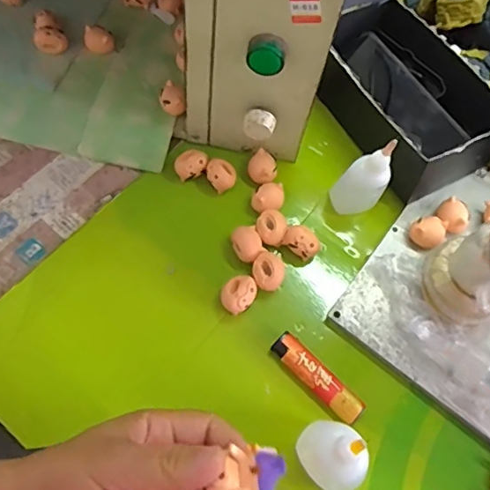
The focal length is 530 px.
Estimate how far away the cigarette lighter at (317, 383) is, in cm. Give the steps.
Opposite edges: (277, 339), (358, 417)
Actual span ≈ 8.6 cm
Span in pixels = √((358 - 277)² + (417 - 339)²) = 112 px
Depth = focal length · actual span / span in pixels = 530 · 8.6 / 112 = 40.7 cm
